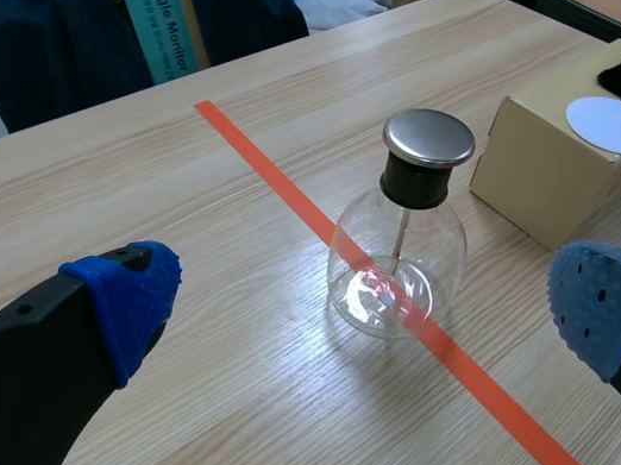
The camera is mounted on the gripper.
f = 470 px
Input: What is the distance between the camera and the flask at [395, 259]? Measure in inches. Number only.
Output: 11.3
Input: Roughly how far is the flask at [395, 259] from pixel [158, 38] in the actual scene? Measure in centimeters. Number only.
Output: 46.4
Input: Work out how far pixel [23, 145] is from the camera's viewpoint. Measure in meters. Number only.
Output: 0.483
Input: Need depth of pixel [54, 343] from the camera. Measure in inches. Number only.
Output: 3.0
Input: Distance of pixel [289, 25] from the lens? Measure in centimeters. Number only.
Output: 72.5
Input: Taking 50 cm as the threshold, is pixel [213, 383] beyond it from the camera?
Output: no
